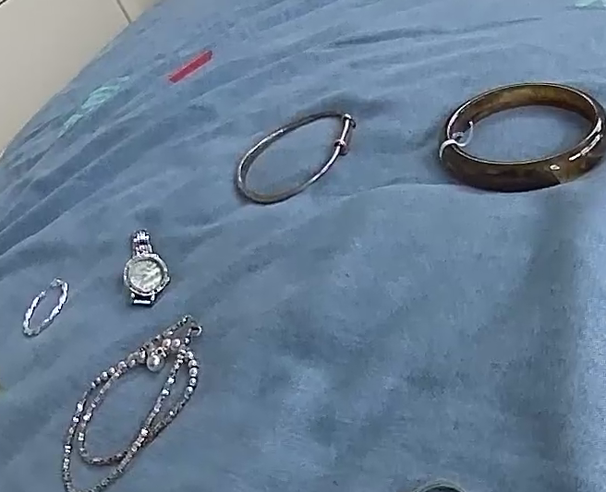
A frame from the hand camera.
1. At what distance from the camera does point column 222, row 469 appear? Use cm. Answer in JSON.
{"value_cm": 18.0}
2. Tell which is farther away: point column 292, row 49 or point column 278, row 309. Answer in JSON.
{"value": "point column 292, row 49"}
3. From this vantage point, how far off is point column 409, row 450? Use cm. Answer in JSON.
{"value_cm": 15.1}
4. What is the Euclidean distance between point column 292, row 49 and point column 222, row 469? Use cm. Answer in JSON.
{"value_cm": 33.2}
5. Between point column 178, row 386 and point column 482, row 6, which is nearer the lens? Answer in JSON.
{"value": "point column 178, row 386"}
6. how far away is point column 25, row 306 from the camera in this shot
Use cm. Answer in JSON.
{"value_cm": 34.2}
